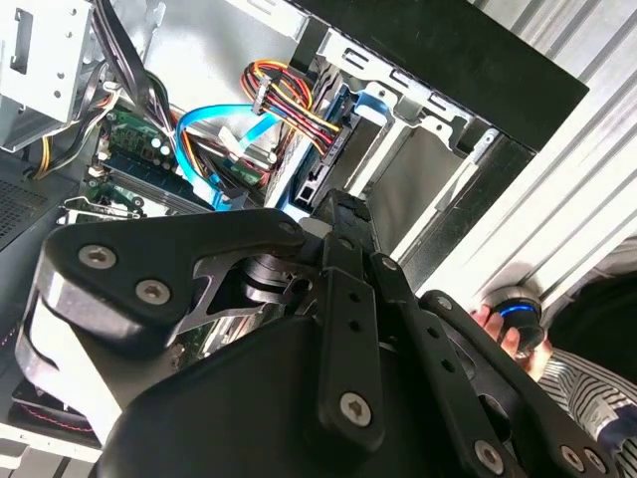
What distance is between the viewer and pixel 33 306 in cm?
7.2

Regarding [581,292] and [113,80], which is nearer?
[113,80]

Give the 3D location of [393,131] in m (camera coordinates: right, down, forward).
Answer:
(0.041, -0.056, 0.212)

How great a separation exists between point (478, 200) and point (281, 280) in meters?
0.144

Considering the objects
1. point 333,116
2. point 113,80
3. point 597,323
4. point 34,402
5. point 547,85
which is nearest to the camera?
point 547,85

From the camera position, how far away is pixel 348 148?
0.715ft

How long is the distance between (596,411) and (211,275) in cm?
82.9

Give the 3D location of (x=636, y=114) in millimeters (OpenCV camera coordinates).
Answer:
(297, -114, 362)

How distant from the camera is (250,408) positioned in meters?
0.063

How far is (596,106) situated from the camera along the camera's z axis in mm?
358

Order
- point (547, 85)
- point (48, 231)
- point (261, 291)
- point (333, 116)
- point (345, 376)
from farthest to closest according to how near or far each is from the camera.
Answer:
point (48, 231), point (333, 116), point (547, 85), point (261, 291), point (345, 376)

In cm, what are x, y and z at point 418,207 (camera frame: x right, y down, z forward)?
(7.3, -2.1, 28.4)

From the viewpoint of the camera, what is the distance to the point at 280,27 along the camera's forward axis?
0.567ft

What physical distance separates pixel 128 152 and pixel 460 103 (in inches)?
11.62

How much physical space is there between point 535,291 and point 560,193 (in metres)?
0.131

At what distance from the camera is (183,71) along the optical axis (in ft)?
1.112

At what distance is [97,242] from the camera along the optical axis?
0.243ft

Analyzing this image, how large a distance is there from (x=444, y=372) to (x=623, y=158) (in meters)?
0.424

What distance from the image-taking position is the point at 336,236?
0.424ft

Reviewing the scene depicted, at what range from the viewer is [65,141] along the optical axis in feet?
1.180

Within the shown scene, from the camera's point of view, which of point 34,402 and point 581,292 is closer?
point 34,402

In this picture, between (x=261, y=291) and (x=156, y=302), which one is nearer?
(x=156, y=302)
